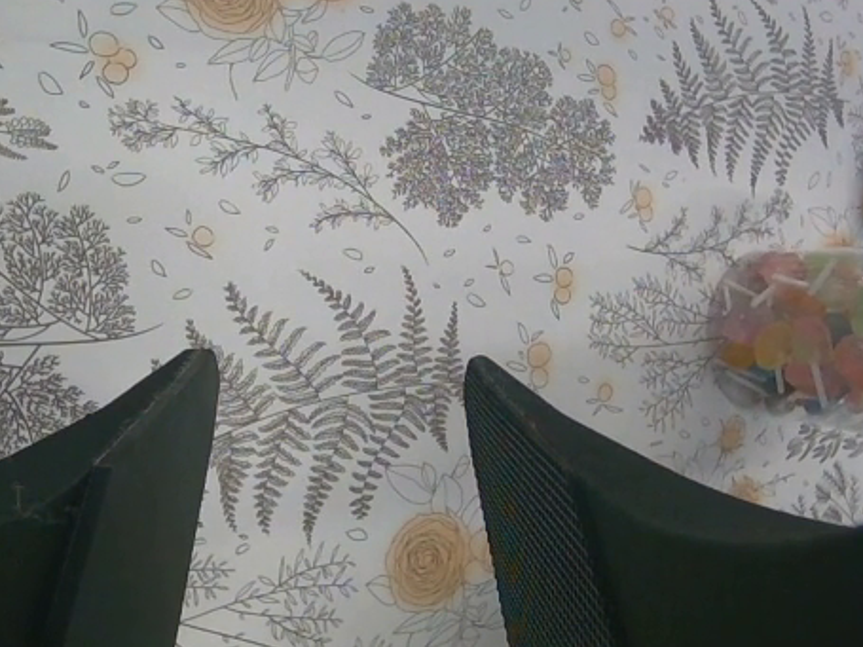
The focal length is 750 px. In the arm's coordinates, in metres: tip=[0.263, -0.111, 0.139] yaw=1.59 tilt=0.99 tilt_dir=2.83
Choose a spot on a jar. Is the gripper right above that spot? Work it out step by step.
Jar: at (843, 336)
Going straight down, the gripper lands at: (181, 344)
Offset right in the image ~ 0.284 m
Offset up in the image ~ 0.001 m
Image right, in the arm's axes = (cos(yaw), sin(yaw)) = (cos(1.59), sin(1.59)) = (-0.019, 1.000)
Image up, in the arm's axes = (-sin(yaw), cos(yaw)) = (-1.000, -0.019)
Move = offset right * image right + offset up * image up = 0.284 * (-0.019, 1.000) + 0.001 * (-1.000, -0.019) = (-0.006, 0.284) m
Target = tip + move = (0.263, -0.111) + (-0.006, 0.284) = (0.257, 0.173) m
Length of the move = sqrt((-0.006)**2 + 0.284**2) = 0.284 m
Lined up (within 0.02 m)? 0.284 >= 0.02, so no
